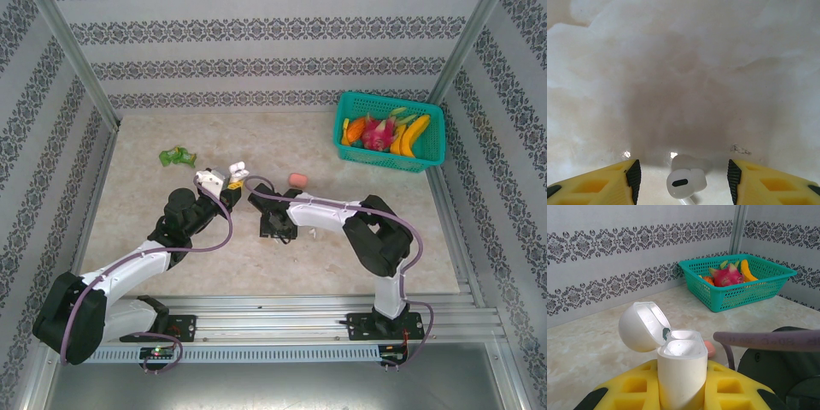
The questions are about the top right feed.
Q1. Say how far the table at [683, 64] is from the spot at pixel [731, 81]. Give it in cm.
A1. About 2.6 cm.

Q2. Say how far the spot at pixel [636, 169] is from the spot at pixel [614, 29]. Give it in cm.
A2. About 7.3 cm.

Q3. Say how far the spot at pixel [686, 35] is from the spot at pixel [581, 157]. Give it in cm.
A3. About 9.8 cm.

Q4. Say how far the spot at pixel [555, 107] is from the spot at pixel [595, 129]. Give it in cm.
A4. About 2.7 cm.

